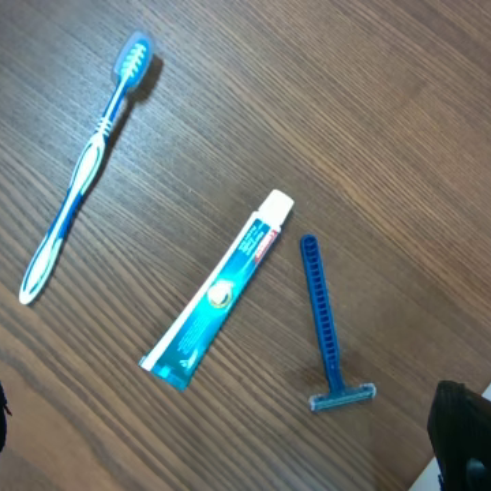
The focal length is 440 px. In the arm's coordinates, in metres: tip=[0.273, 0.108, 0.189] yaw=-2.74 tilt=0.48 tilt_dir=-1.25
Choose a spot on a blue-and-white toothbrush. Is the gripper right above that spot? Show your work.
Blue-and-white toothbrush: pixel (132, 60)
Spot straight below the gripper: (206, 306)
Gap right in the picture ≈ -0.047 m
Gap up in the picture ≈ 0.153 m
Picture right, in the arm's axes = (cos(yaw), sin(yaw)) = (cos(-2.74), sin(-2.74)) = (-0.920, -0.391)
Picture up, in the arm's axes = (-sin(yaw), cos(yaw)) = (0.391, -0.920)
Move = gap right × picture right + gap up × picture up = -0.047 × (-0.920, -0.391) + 0.153 × (0.391, -0.920) = (0.103, -0.122) m
Goal = tip + move = (0.273, 0.108) + (0.103, -0.122) = (0.376, -0.014) m
Length of the move = √(0.103² + (-0.122)²) = 0.160 m
Lined up (within 0.02 m)? 0.160 ≥ 0.02, so no
